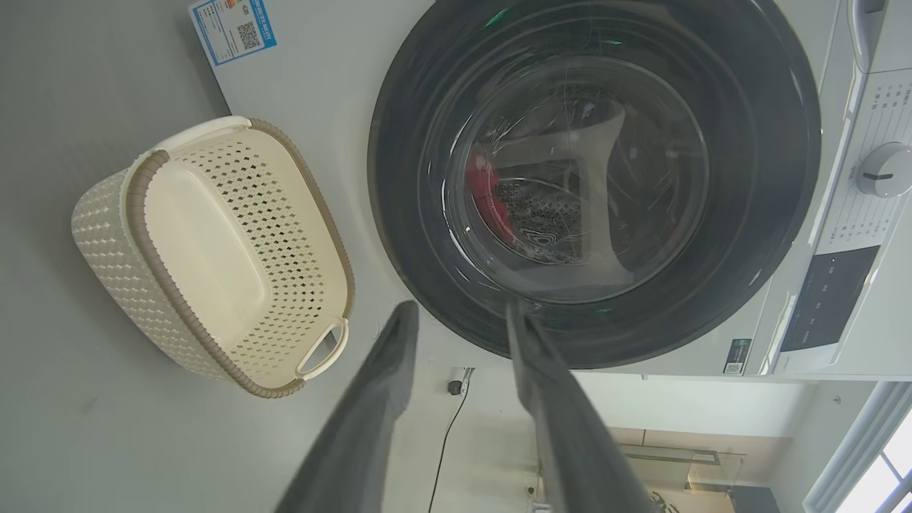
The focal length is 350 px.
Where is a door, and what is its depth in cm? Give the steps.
Pixel: (755, 213)
Opposite edges: (368, 184), (814, 184)
Apparent span = 814 − 368 = 446 px
Real span ≈ 43.0 cm
Distance = focal length × real span / apparent span = 350 × 43.0 / 446 = 33.7 cm
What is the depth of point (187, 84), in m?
0.393
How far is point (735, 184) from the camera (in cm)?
33.5
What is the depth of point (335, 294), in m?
0.467
